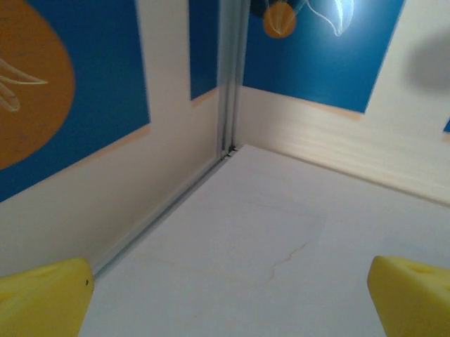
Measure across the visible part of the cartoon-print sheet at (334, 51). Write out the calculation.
True span ≈ 24.6 cm
Opposite edges: (246, 43), (383, 56)
Apparent span = √((383 - 246)² + (56 - 43)²) = 138 px
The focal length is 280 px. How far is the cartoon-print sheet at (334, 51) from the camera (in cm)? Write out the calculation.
Distance = focal length · true span / apparent span = 280 · 24.6 / 138 = 49.9 cm
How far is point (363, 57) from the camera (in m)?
0.464
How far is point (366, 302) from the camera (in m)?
0.334
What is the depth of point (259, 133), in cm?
63.3
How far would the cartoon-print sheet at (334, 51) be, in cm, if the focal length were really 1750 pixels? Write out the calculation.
Distance = focal length · true span / apparent span = 1750 · 24.6 / 138 = 312.0 cm
